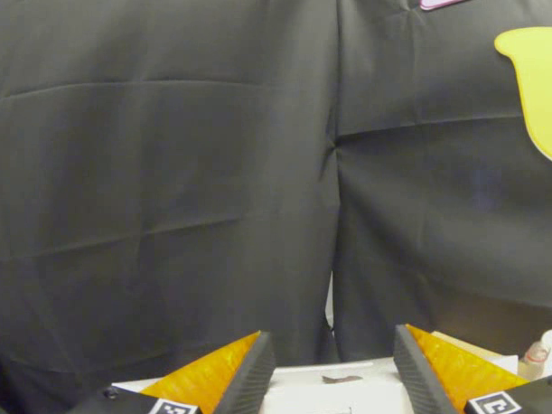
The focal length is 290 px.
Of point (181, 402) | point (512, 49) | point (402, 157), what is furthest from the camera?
point (402, 157)

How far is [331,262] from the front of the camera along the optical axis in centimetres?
69.8

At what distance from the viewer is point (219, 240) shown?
61.0 centimetres

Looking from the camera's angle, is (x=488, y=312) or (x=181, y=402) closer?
(x=181, y=402)

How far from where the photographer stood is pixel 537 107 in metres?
0.282

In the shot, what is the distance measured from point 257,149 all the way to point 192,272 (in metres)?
0.332

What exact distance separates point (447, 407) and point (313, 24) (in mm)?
847

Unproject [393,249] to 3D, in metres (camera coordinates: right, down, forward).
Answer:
(0.262, 0.108, 0.602)

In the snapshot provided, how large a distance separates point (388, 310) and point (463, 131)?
505mm

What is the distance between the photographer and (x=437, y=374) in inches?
3.43

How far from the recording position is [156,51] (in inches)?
19.84

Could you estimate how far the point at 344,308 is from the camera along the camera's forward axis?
29.69 inches

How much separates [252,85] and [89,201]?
0.445 meters

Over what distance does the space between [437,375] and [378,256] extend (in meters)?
0.588

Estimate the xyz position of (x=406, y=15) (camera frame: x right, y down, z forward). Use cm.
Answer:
(26.9, -50.2, 46.9)

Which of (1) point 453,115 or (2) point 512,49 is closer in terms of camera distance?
(2) point 512,49

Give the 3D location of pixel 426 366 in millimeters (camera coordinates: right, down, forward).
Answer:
(62, 80, 94)

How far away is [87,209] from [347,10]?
33.28 inches

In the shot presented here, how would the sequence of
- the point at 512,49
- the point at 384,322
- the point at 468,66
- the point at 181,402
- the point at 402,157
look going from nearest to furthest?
the point at 181,402 → the point at 512,49 → the point at 468,66 → the point at 402,157 → the point at 384,322

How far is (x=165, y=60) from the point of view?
0.519 metres

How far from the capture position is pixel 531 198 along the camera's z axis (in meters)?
0.324

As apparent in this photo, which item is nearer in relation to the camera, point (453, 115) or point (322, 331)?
point (453, 115)

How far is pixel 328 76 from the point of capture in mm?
654
